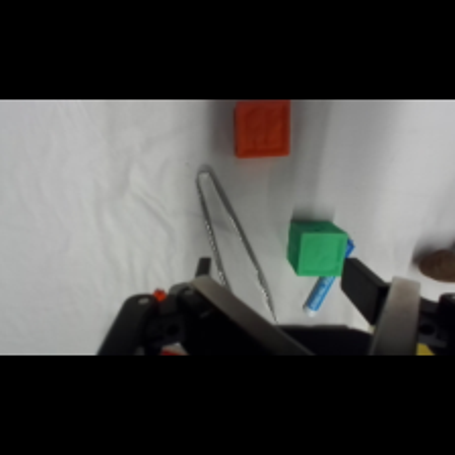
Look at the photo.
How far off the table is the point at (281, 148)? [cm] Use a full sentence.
Measured up from the table, the point at (281, 148) is at 4.8 cm.
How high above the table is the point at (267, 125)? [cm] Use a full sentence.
Measured up from the table, the point at (267, 125) is at 4.8 cm.
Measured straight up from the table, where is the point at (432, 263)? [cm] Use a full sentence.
Measured up from the table, the point at (432, 263) is at 2.8 cm.
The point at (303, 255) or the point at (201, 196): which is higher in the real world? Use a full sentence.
Of the point at (303, 255) and the point at (201, 196), the point at (303, 255) is higher.
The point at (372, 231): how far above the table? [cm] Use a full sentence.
The point at (372, 231) is 0.0 cm above the table.
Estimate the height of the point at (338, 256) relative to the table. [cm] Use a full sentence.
Measured up from the table, the point at (338, 256) is at 4.8 cm.
